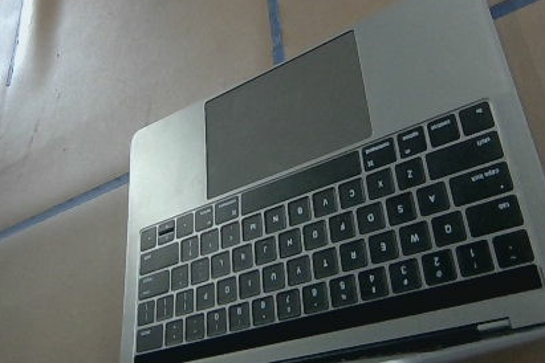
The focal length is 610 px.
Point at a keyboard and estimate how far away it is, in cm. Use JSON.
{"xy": [403, 225], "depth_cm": 33.9}
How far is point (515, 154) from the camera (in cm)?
31.5
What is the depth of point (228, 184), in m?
0.44
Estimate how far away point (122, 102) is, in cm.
58.1
